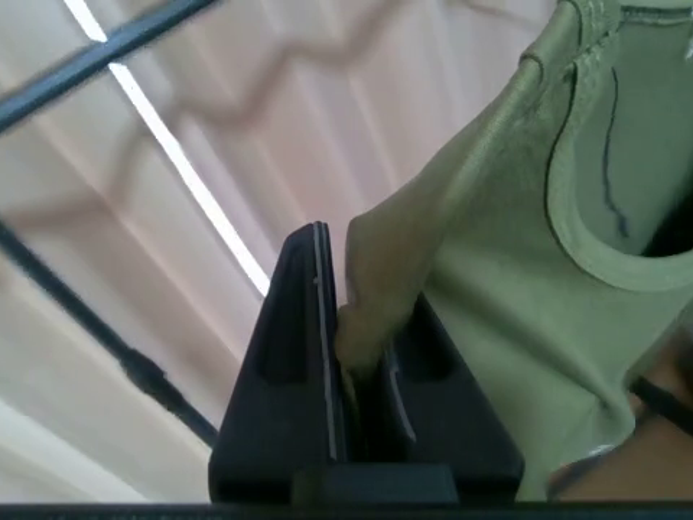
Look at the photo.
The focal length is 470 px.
pixel <20, 153>/pixel <2, 402> farther from lens ... pixel <2, 402>
pixel <308, 101> depth (centimetres) ... 61
distance pixel <443, 49> to pixel <20, 153> (centimetres) ... 55
distance camera to pixel <443, 49> (centimetres) ... 67
pixel <322, 100> camera distance (centimetres) ... 62
